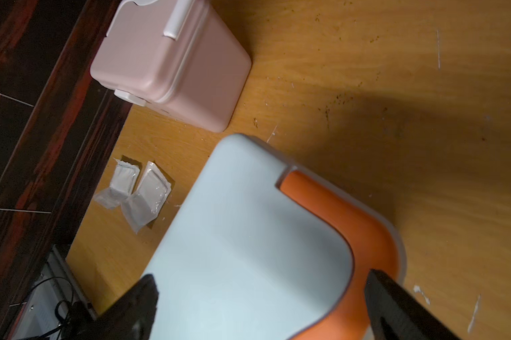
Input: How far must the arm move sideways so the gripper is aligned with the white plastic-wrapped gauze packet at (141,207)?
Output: Left by 24.1 cm
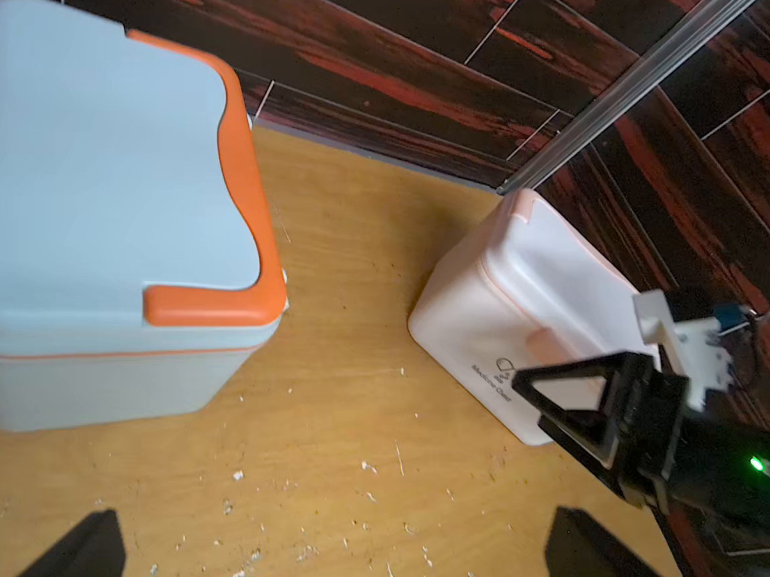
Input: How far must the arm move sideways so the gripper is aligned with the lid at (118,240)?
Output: Left by 10.1 cm
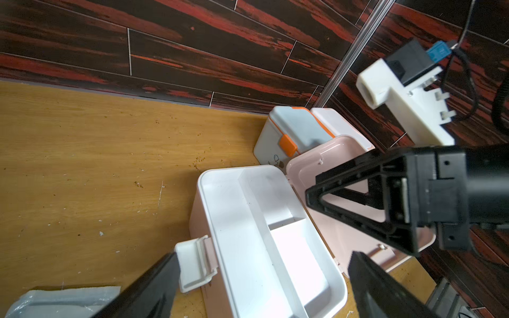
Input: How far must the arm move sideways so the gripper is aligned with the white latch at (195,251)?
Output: Left by 7.5 cm
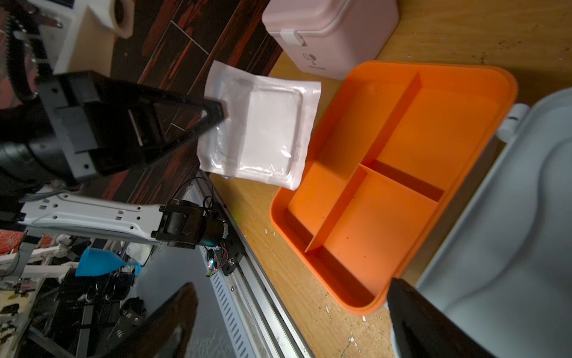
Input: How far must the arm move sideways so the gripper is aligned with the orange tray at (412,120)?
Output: Right by 12.6 cm
